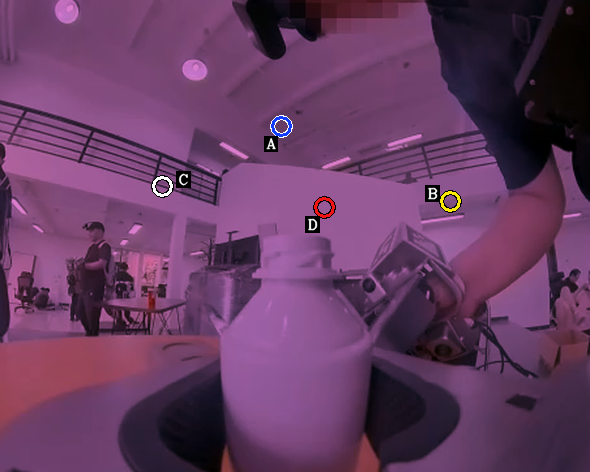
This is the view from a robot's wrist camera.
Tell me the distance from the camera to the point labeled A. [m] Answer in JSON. {"estimate_m": 7.88}
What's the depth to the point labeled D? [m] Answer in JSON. {"estimate_m": 3.59}
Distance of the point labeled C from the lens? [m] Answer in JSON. {"estimate_m": 4.54}
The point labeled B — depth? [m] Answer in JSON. {"estimate_m": 4.01}
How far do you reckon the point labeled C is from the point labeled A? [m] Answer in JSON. {"estimate_m": 5.54}
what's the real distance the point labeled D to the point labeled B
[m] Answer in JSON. {"estimate_m": 3.23}
